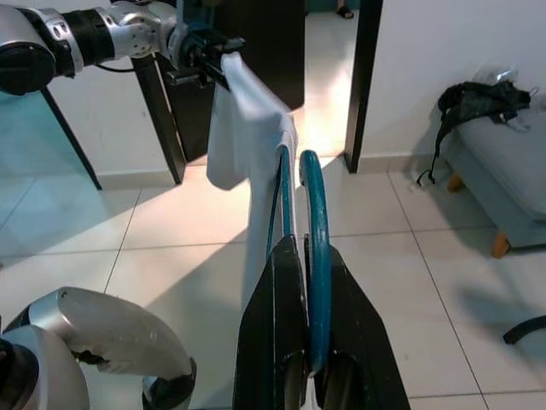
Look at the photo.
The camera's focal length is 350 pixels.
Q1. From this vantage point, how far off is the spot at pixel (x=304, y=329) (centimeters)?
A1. 6.9 cm

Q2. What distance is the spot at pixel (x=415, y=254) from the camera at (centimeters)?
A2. 113.7 cm

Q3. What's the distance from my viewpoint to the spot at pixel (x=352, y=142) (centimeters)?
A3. 131.6 cm

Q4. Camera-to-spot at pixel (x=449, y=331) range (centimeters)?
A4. 96.6 cm

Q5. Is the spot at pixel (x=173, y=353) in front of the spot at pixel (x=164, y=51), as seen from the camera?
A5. nope

